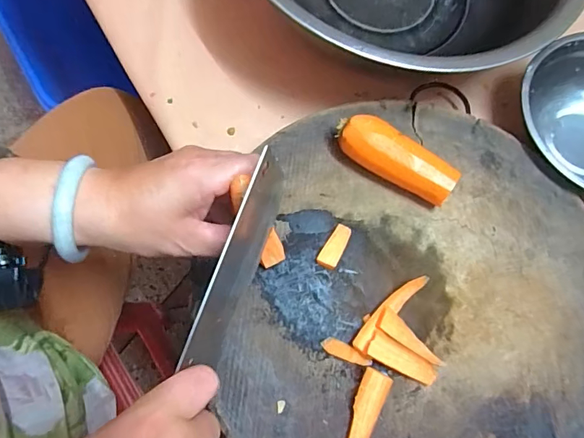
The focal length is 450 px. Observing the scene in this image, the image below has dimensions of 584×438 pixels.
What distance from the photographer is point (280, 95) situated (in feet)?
1.602

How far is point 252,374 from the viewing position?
34.9 cm

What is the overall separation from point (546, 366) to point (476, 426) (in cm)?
7.6

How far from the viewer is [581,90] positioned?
18.77 inches

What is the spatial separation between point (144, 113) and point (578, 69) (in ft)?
1.604

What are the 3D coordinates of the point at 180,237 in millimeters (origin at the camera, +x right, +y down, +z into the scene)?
(-72, 12, 290)

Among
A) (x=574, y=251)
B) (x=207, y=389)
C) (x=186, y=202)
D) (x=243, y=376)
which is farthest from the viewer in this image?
(x=574, y=251)

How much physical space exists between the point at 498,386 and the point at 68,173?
0.352 metres

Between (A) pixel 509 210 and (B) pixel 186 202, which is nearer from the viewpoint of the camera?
(B) pixel 186 202

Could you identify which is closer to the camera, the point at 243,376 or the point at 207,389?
the point at 207,389

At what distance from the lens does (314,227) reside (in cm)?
39.2

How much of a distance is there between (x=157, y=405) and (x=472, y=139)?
13.96 inches

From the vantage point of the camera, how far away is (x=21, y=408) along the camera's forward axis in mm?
314

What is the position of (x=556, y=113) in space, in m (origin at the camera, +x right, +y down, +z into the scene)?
(0.283, -0.114, 0.482)

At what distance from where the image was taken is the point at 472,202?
0.405 m

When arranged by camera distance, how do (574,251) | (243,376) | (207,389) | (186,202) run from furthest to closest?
(574,251) → (243,376) → (186,202) → (207,389)

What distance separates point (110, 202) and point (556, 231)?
0.367m

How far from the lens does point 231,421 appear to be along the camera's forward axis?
13.25 inches

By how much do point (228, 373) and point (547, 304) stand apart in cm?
26.9

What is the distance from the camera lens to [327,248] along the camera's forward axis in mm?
379

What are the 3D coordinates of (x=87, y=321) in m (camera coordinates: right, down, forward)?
(-0.205, 0.103, 0.448)

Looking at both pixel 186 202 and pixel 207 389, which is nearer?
pixel 207 389

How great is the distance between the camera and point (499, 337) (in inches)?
14.44
